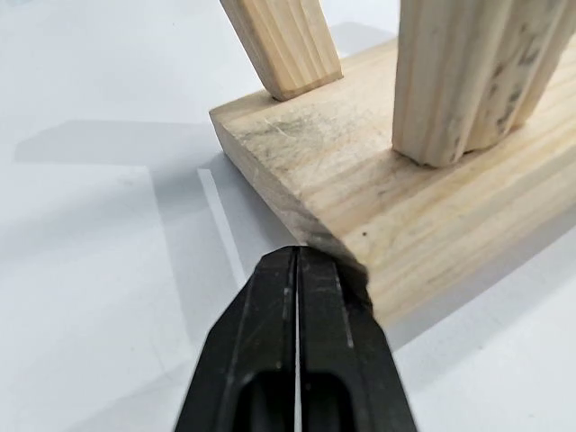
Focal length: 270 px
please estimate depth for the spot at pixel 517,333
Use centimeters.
Depth: 10.3 centimeters.
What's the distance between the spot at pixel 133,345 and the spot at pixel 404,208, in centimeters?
That's roughly 11.5 centimeters.
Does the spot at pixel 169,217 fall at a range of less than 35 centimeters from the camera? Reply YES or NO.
YES
